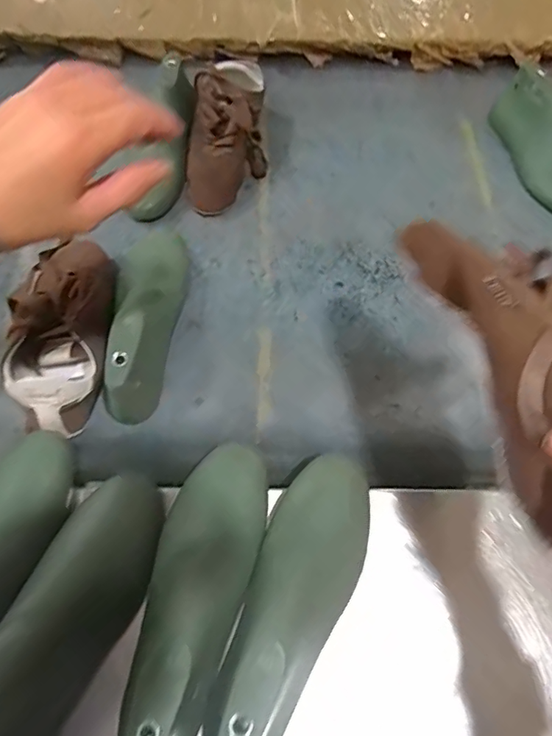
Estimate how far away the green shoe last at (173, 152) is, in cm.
70.3
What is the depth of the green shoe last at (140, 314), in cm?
56.2
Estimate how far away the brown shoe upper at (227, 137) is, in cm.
70.8
